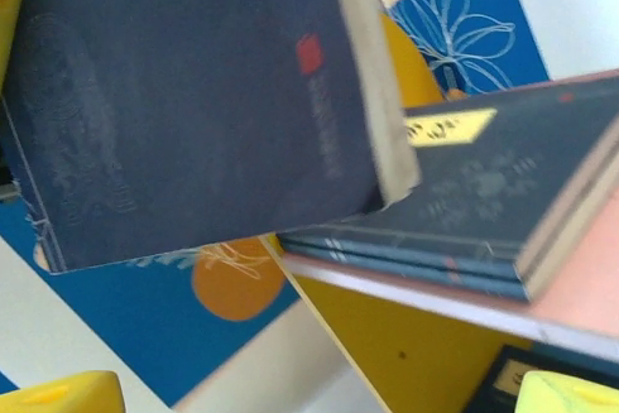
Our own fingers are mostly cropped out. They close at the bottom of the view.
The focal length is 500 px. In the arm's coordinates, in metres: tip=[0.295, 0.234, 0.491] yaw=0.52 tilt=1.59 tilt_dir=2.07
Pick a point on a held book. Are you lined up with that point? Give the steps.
Held book: at (177, 67)
Going straight down, the gripper lands: below the picture
Error right in the picture ≈ -0.005 m
Error up in the picture ≈ 0.057 m
Picture right, in the arm's axes = (cos(yaw), sin(yaw)) = (cos(0.52), sin(0.52)) = (0.868, 0.497)
Picture up, in the arm's axes = (-sin(yaw), cos(yaw)) = (-0.497, 0.868)
Move = error right × picture right + error up × picture up = -0.005 × (0.868, 0.497) + 0.057 × (-0.497, 0.868) = (-0.033, 0.047) m
New position = tip + move = (0.295, 0.234) + (-0.033, 0.047) = (0.262, 0.281) m
Distance to move = √((-0.033)² + 0.047²) = 0.057 m
Lined up (within 0.02 m)? 0.057 ≥ 0.02, so no
